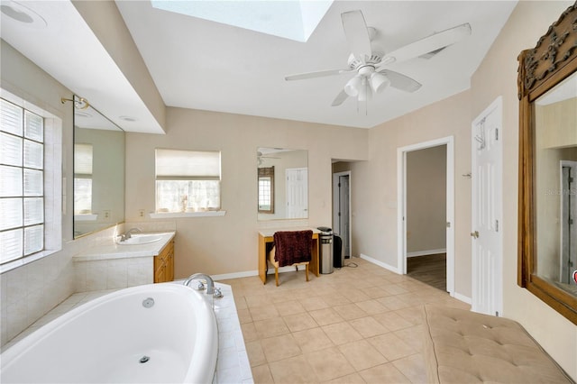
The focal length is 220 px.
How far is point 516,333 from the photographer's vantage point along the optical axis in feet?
4.23

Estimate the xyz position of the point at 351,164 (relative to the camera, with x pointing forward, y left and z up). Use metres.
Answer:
(4.99, -1.39, 0.61)

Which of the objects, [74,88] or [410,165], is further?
[410,165]

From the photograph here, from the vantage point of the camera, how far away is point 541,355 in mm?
1109

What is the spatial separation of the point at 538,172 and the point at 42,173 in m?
3.20

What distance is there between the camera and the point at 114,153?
2.81m

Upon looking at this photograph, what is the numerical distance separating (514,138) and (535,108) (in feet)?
1.05

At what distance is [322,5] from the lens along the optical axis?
1.55 m

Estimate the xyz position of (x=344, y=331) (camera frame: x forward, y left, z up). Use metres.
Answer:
(2.21, -0.55, -1.37)

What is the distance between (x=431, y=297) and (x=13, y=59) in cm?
435

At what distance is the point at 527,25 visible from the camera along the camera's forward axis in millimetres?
1396

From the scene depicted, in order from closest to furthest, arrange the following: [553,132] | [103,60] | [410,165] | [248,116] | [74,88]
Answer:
1. [553,132]
2. [103,60]
3. [74,88]
4. [248,116]
5. [410,165]

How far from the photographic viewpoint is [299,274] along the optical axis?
3.84 meters

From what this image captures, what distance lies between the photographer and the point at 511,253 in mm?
1557

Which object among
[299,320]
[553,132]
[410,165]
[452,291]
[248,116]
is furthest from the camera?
[410,165]

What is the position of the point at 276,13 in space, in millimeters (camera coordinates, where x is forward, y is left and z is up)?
(1734, 94, 1373)

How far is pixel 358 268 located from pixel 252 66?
3.63m

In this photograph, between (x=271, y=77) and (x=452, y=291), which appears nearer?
(x=271, y=77)

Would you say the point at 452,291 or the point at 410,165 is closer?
the point at 452,291

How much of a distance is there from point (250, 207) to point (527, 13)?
3404 mm

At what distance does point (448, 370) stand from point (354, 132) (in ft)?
13.1

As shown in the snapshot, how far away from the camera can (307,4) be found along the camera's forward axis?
169 cm

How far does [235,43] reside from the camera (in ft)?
6.21
